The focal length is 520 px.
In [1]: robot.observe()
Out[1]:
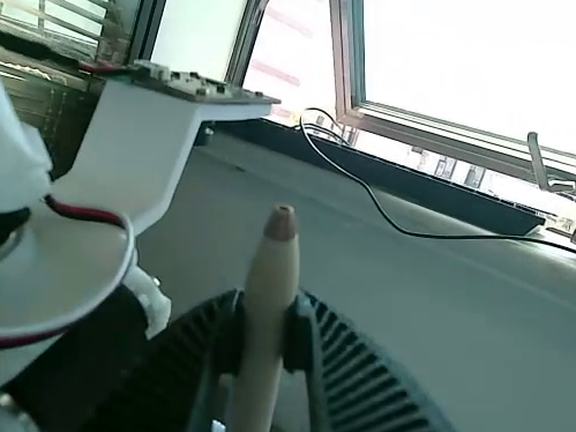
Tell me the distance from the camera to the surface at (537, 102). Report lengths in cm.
71.8cm

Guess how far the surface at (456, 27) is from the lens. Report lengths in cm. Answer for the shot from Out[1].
73.0cm

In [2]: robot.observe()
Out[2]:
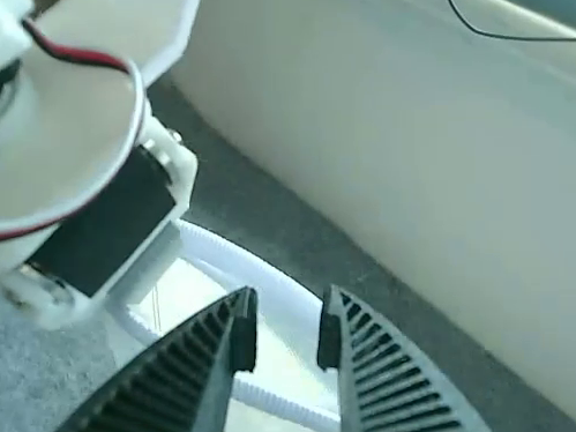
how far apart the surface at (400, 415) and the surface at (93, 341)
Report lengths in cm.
32.8cm

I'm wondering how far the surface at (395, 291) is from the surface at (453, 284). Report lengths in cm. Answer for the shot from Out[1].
5.2cm

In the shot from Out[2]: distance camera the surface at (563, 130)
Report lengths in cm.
35.7cm

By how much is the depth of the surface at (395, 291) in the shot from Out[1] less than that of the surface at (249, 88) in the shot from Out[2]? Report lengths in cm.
12.6cm

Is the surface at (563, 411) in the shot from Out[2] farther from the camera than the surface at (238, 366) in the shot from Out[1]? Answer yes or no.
Yes

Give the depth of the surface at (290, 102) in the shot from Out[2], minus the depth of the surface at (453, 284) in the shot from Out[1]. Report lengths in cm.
12.3cm

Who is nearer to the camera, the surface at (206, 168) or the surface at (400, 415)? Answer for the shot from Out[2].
The surface at (400, 415)

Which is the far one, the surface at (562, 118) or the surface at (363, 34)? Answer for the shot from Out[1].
The surface at (363, 34)

